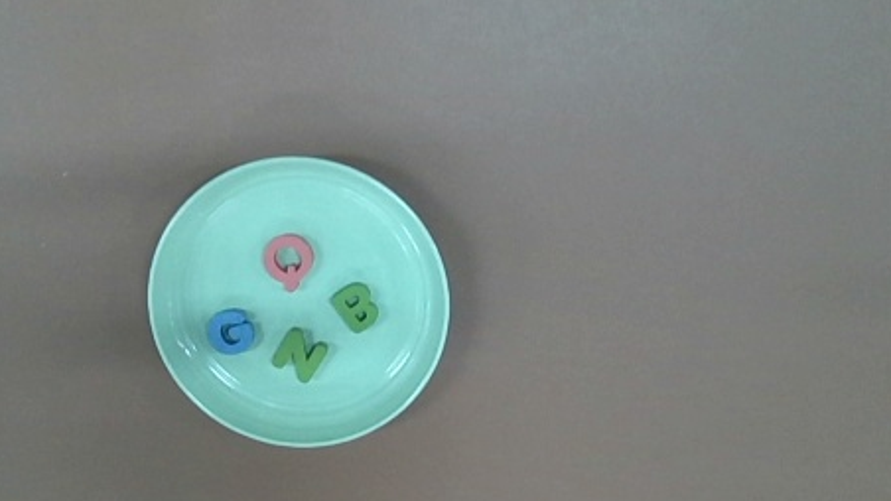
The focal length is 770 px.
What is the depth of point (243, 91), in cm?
49.0
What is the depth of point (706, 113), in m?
0.479
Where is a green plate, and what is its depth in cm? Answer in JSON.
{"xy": [369, 304], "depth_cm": 51.5}
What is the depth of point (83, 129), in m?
0.500
